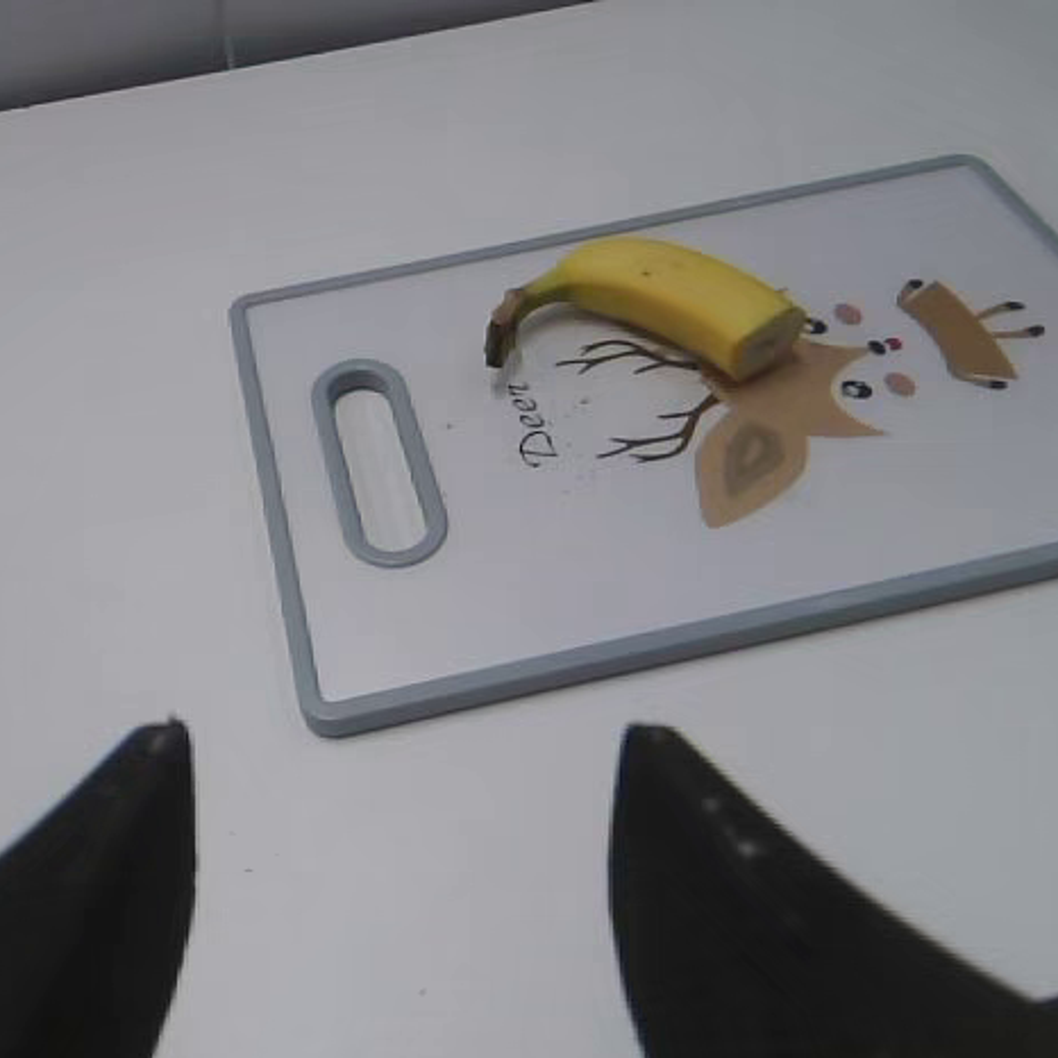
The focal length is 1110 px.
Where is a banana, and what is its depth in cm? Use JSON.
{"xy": [664, 289], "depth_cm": 45.3}
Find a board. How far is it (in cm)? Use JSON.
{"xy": [559, 543], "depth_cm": 41.1}
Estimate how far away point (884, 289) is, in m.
0.482
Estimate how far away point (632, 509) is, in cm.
41.8
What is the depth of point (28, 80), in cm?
65.5
